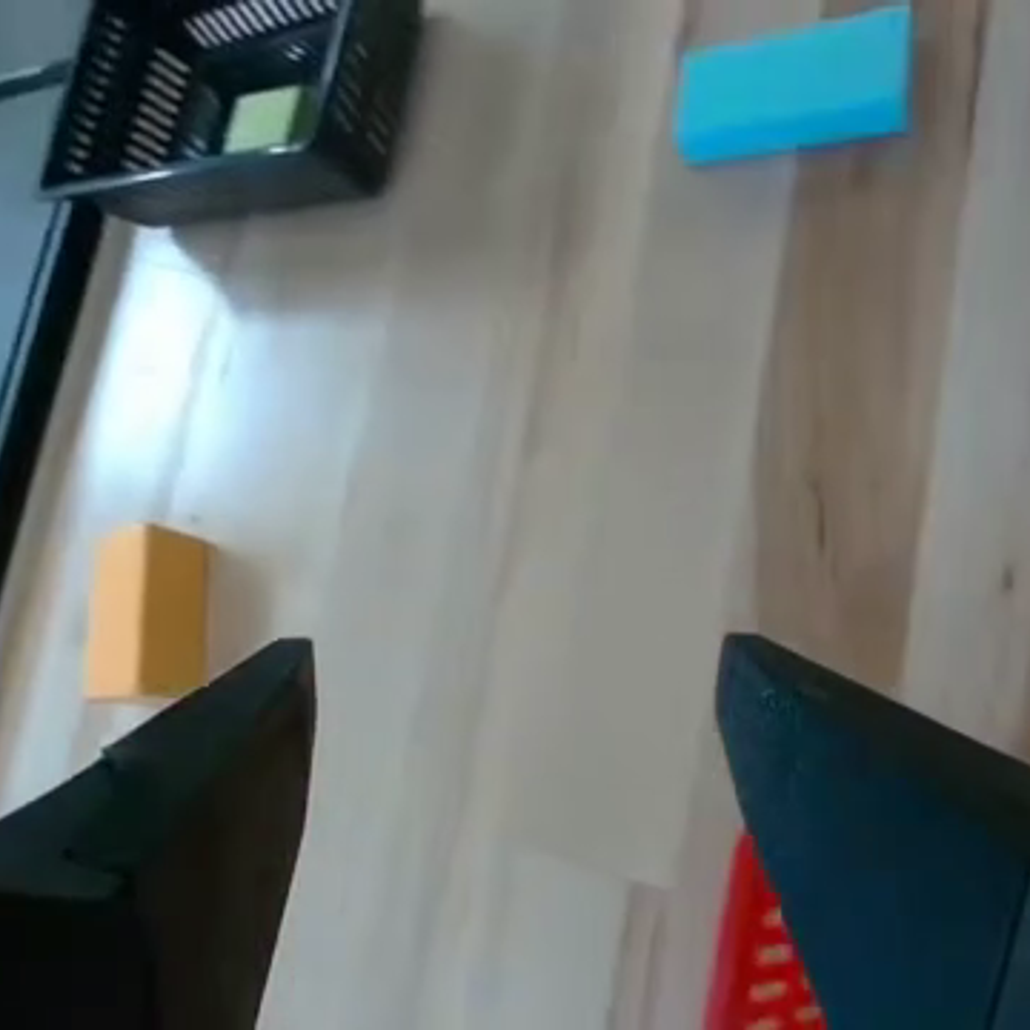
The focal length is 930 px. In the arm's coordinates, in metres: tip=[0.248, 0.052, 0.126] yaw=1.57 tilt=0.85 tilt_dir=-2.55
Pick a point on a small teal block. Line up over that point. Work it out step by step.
Small teal block: pixel (802, 87)
Spot straight below the gripper: (804, 762)
Error right in the image ~ 0.026 m
Error up in the image ~ 0.175 m
Image right, in the arm's axes = (cos(yaw), sin(yaw)) = (cos(1.57), sin(1.57)) = (0.001, 1.000)
Image up, in the arm's axes = (-sin(yaw), cos(yaw)) = (-1.000, 0.001)
Move = error right * image right + error up * image up = 0.026 * (0.001, 1.000) + 0.175 * (-1.000, 0.001) = (-0.175, 0.026) m
Goal = tip + move = (0.248, 0.052) + (-0.175, 0.026) = (0.073, 0.078) m
Distance to move = sqrt((-0.175)**2 + 0.026**2) = 0.177 m
Lined up already (within 0.02 m)? 0.177 >= 0.02, so no
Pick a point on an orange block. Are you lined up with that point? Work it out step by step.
Orange block: pixel (147, 605)
Spot straight below the gripper: (804, 762)
Error right in the image ~ -0.206 m
Error up in the image ~ 0.060 m
Image right, in the arm's axes = (cos(yaw), sin(yaw)) = (cos(1.57), sin(1.57)) = (0.001, 1.000)
Image up, in the arm's axes = (-sin(yaw), cos(yaw)) = (-1.000, 0.001)
Move = error right * image right + error up * image up = -0.206 * (0.001, 1.000) + 0.060 * (-1.000, 0.001) = (-0.060, -0.206) m
Goal = tip + move = (0.248, 0.052) + (-0.060, -0.206) = (0.188, -0.154) m
Distance to move = sqrt((-0.060)**2 + (-0.206)**2) = 0.215 m
Lined up (within 0.02 m)? 0.215 >= 0.02, so no
